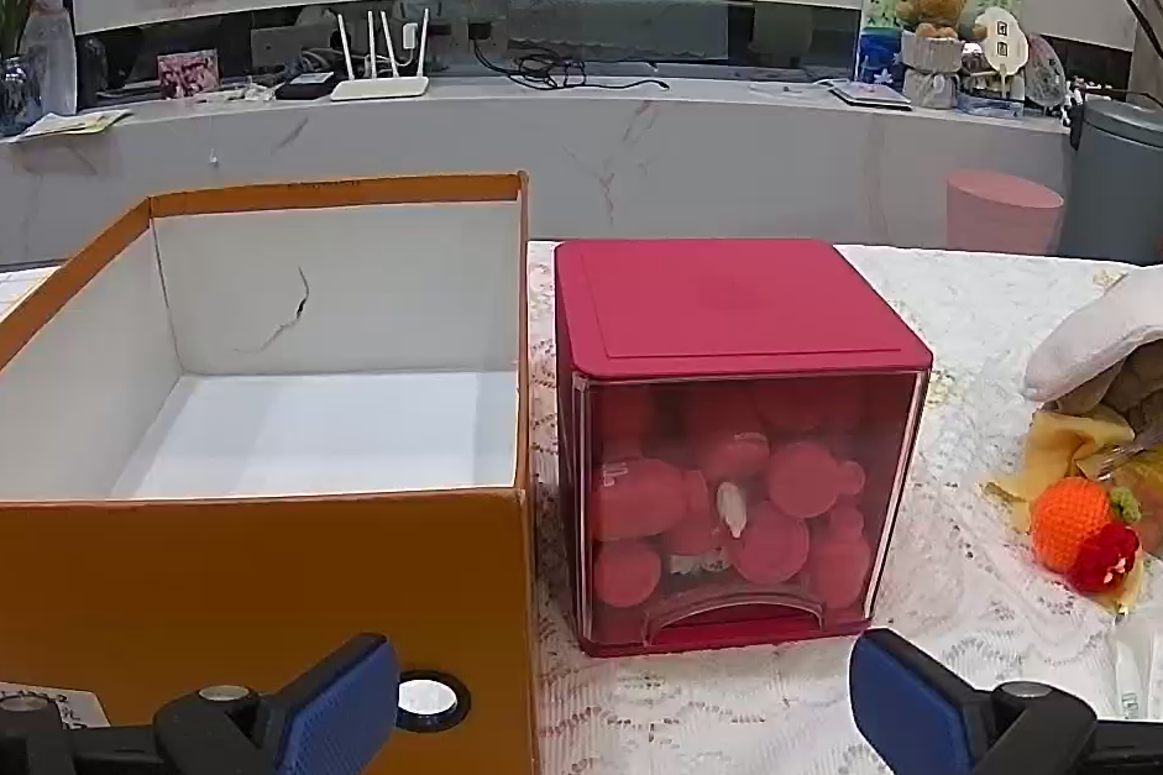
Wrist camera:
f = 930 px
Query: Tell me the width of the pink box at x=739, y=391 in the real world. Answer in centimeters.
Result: About 12 cm.
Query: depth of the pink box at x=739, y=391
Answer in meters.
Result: About 0.29 m.
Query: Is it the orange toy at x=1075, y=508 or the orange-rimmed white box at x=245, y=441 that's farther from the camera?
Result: The orange-rimmed white box.
